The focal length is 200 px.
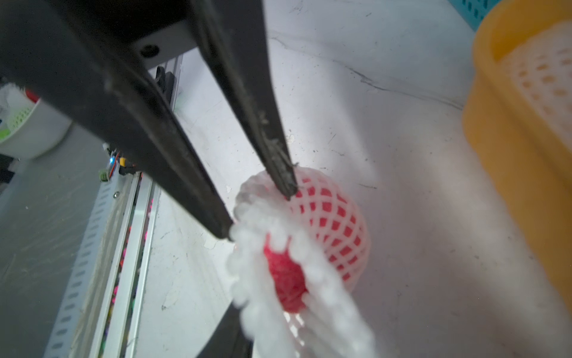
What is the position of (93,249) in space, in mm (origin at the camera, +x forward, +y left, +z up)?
(258, 244, -90)

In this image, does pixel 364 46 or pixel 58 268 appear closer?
pixel 364 46

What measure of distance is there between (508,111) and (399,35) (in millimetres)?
171

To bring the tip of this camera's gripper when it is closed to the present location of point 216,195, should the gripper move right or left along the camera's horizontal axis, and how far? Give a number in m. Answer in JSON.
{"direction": "left", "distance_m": 0.024}

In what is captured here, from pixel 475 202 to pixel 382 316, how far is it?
0.295 feet

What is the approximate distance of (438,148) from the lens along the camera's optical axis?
15.1cm

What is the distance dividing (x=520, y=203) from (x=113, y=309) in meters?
0.339

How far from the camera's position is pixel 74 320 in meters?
0.219

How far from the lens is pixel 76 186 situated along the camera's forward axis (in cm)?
34.8

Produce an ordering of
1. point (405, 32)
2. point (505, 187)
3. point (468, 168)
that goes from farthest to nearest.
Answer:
point (405, 32), point (468, 168), point (505, 187)

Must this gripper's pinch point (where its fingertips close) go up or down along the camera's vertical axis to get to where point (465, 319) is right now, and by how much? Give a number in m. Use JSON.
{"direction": "down", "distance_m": 0.023}

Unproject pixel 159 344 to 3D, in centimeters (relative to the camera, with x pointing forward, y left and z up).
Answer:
(17.1, 10.5, -13.5)

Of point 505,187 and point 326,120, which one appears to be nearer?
point 505,187

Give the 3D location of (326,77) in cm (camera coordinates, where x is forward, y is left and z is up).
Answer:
(22.8, -5.0, 10.3)

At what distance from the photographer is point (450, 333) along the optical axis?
0.109 metres

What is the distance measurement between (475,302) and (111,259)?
1.115 feet

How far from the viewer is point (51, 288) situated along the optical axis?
0.256m

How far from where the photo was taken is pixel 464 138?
0.147 m

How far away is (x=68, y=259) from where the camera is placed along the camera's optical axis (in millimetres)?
267

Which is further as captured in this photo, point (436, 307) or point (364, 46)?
point (364, 46)

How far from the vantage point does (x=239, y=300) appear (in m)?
0.068

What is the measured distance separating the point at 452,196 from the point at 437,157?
2.8 cm

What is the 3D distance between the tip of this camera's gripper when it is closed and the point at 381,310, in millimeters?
73

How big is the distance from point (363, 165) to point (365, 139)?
24 millimetres

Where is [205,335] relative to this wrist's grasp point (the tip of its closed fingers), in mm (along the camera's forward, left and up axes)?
(64, 62, -68)

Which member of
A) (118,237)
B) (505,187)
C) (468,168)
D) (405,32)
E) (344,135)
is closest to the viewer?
(505,187)

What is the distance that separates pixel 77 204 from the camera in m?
0.321
